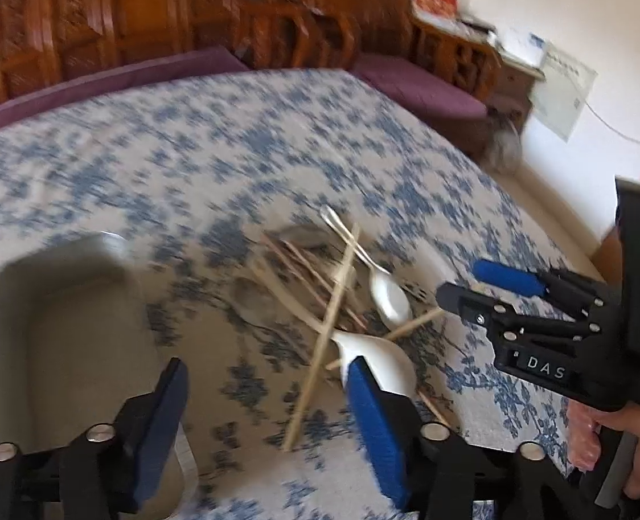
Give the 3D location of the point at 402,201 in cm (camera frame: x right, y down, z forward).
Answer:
(10.1, -7.0, 41.1)

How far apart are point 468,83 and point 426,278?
1.252 meters

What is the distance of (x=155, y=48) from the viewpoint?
3.176 ft

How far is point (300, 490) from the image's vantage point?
0.187 meters

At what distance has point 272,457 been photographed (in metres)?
0.199

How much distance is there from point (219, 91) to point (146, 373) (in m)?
0.515

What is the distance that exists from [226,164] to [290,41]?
2.088 ft

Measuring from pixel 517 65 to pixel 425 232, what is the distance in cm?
146.3

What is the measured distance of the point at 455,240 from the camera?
1.250ft

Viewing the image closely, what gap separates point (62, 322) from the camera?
0.223 meters

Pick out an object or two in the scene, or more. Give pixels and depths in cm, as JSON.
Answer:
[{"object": "tray", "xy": [76, 345], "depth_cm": 21.5}]

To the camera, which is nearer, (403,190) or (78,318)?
(78,318)

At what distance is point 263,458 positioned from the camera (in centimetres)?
19.7

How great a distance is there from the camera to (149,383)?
0.702 ft

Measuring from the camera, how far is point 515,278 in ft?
0.762

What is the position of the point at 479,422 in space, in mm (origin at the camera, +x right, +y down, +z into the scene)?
(132, 126, 239)

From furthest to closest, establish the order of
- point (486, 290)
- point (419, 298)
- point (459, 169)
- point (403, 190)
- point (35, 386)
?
point (459, 169), point (403, 190), point (486, 290), point (419, 298), point (35, 386)

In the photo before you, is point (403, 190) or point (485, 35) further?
point (485, 35)
